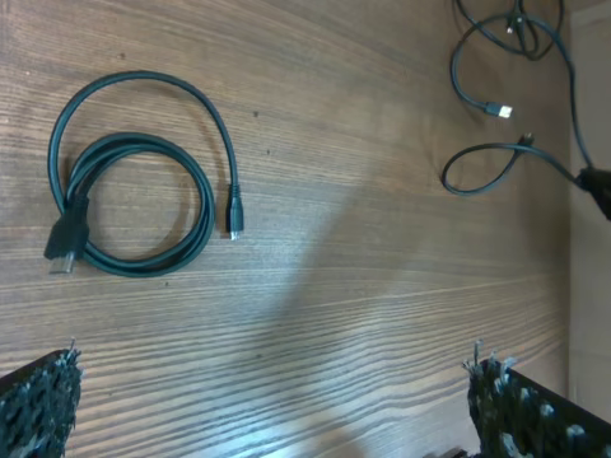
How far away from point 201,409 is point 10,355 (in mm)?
142

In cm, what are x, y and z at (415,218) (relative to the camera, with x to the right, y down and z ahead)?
(13.0, -1.3, 49.9)

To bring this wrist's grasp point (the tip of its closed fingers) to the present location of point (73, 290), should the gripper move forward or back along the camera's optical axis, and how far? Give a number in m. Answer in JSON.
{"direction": "forward", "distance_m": 0.164}

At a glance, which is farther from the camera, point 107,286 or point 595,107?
point 595,107

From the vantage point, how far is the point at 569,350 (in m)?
0.825

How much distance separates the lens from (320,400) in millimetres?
400

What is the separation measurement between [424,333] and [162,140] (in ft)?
1.258

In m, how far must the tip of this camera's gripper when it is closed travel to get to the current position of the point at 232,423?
0.278

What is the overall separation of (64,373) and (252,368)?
0.913 feet

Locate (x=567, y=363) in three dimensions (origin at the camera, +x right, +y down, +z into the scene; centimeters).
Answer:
(50.0, 25.8, 81.5)

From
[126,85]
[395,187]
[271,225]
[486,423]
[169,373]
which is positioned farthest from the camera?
[395,187]

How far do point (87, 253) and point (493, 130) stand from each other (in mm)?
577

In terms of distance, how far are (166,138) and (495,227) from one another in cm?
50.8

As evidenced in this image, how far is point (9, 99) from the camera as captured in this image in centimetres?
23.6

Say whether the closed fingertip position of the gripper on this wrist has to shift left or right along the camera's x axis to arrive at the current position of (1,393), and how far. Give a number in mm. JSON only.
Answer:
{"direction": "left", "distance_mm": 45}

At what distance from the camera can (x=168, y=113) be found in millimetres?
301

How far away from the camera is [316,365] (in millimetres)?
397

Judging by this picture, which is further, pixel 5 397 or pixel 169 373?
pixel 169 373

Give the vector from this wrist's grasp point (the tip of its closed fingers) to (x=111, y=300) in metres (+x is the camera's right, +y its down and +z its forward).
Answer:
(-0.126, 0.015, 0.179)

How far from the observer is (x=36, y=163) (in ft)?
0.804

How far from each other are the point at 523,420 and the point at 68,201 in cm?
25.7

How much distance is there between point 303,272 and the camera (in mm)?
386

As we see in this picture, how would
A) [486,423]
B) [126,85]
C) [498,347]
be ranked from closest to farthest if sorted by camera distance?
[486,423] < [126,85] < [498,347]

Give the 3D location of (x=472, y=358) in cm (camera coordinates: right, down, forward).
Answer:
(23.3, 18.0, 58.7)

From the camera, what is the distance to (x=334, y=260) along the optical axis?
1.353 ft

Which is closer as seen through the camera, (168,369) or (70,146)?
(70,146)

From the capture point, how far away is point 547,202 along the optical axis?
74.9 centimetres
